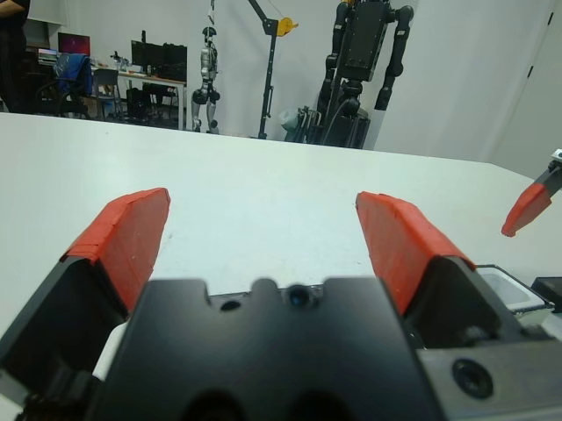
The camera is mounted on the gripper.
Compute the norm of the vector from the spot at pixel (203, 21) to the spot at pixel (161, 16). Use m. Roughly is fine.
0.8 m

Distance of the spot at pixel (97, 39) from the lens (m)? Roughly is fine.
2.8 m

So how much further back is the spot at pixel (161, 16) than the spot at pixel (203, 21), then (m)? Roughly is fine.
0.4 m

